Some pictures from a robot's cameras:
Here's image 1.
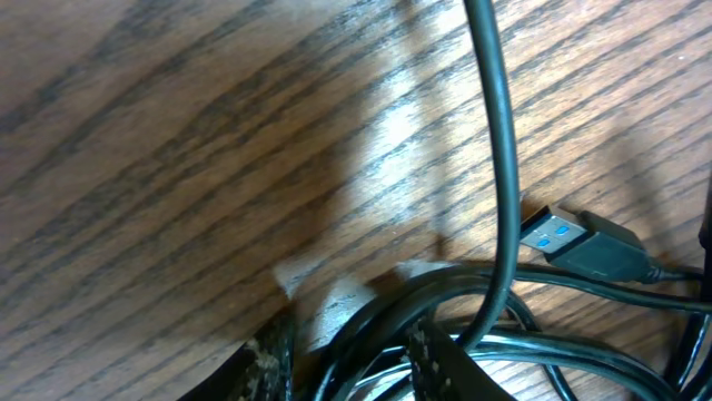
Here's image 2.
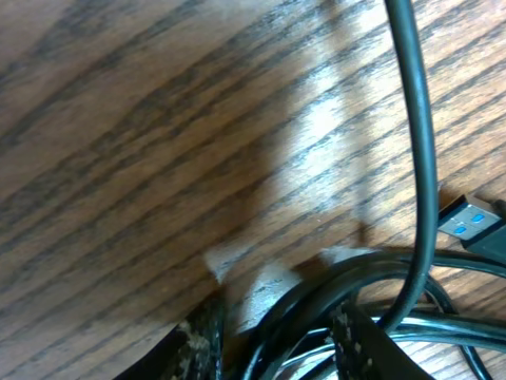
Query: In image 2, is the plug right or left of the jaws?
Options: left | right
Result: right
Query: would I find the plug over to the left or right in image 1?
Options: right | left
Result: right
